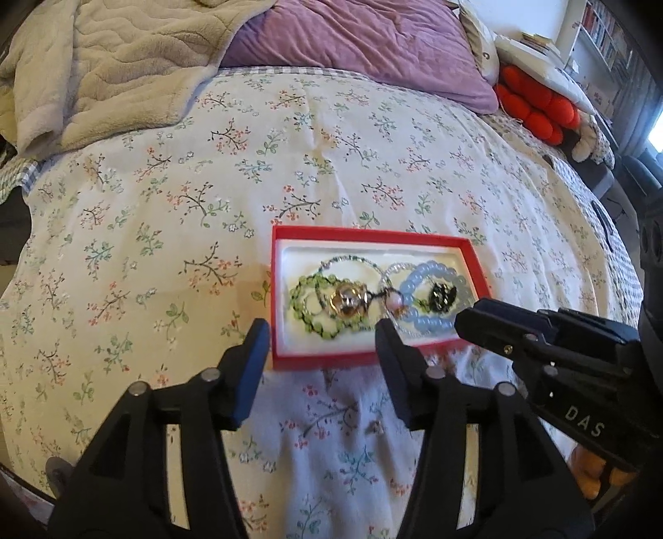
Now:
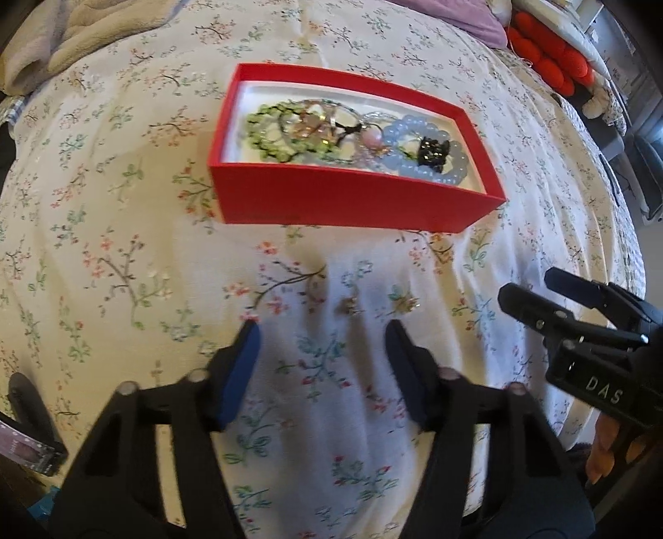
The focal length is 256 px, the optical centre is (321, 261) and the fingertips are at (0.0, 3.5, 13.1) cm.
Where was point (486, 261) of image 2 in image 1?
[484, 366]
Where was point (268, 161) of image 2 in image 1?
[316, 343]
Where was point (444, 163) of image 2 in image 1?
[451, 306]
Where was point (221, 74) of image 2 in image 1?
[245, 203]
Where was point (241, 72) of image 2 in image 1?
[276, 234]
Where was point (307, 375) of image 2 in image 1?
[346, 478]
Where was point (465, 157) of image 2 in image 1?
[468, 291]
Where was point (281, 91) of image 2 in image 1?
[313, 250]
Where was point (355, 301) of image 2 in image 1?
[380, 422]
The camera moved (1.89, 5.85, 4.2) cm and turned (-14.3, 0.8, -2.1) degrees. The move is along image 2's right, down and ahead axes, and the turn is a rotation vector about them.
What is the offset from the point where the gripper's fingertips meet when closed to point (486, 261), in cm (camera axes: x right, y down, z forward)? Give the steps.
Same point in image 1: (484, 366)
Lens distortion: too large to triangulate
Estimated depth: about 18.0 cm
Right of the camera: about 13.7 cm
Down from the camera: about 0.0 cm
From the fingertips = (right, down, depth) - fingertips = (13.7, 0.0, 18.0) - (0.0, 3.5, 13.1) = (13.7, -3.5, 4.9) cm
Would closing now pinch that exact spot? no
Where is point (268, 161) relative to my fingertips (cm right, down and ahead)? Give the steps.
Same point in image 1: (316, 343)
Lens distortion: too large to triangulate
Estimated depth: about 12.2 cm
Right of the camera: about -2.7 cm
Down from the camera: about -5.1 cm
From the fingertips = (right, down, depth) - fingertips = (-2.7, -5.1, 12.2) - (0.0, 3.5, 13.1) = (-2.7, -8.6, -0.9) cm
Would closing now pinch that exact spot? no
